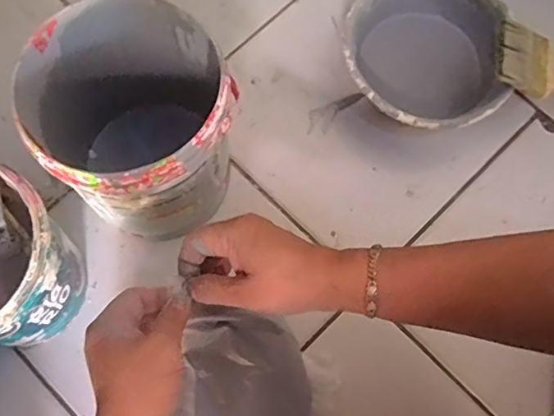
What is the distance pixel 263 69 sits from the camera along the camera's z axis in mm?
662

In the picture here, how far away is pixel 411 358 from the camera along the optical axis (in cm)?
56.7

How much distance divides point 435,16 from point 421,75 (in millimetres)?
69

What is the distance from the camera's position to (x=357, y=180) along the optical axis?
0.629 meters

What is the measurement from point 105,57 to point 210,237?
0.237 meters

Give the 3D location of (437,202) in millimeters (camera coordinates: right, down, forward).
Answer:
(185, -3, 619)

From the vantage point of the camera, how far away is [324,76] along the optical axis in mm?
672

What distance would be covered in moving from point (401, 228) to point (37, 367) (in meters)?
0.436

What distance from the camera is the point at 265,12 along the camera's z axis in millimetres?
689

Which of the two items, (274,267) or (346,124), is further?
(346,124)

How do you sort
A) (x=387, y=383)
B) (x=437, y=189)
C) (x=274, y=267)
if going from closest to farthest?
(x=274, y=267), (x=387, y=383), (x=437, y=189)

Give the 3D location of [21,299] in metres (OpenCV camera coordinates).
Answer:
(-0.210, 0.076, 0.413)

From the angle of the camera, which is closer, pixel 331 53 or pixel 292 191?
pixel 292 191

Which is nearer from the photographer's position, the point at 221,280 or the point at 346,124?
the point at 221,280

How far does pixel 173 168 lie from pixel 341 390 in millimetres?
311

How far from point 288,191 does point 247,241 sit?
0.253m

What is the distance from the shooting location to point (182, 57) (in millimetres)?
521

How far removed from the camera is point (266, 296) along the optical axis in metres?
0.362

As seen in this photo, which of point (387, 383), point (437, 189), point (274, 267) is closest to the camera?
point (274, 267)

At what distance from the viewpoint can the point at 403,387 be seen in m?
0.561

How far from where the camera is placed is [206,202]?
0.557 m

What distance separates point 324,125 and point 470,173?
7.14 inches

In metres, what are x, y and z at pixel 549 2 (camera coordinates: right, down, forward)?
(0.363, -0.269, 0.748)
